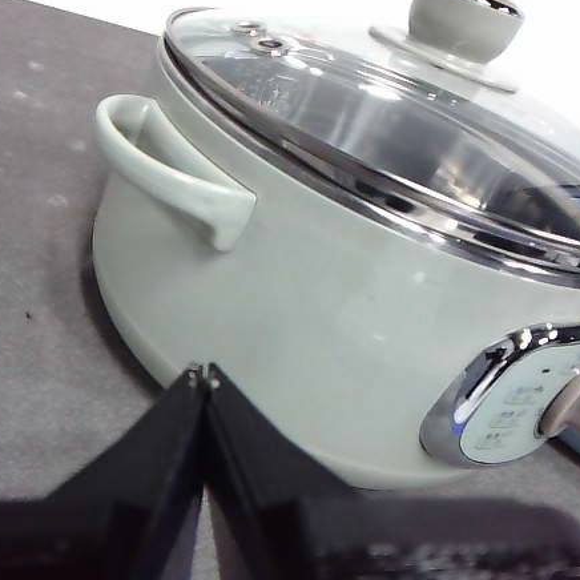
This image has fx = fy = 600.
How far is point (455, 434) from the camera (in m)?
0.227
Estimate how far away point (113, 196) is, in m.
0.277
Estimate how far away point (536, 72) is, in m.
0.978
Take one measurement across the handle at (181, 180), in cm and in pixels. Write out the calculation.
True size ≈ 7.0 cm
Edge pixels: (100, 103), (239, 234)
Size in the image = sqrt((239 - 100)^2 + (234 - 103)^2) = 191 px
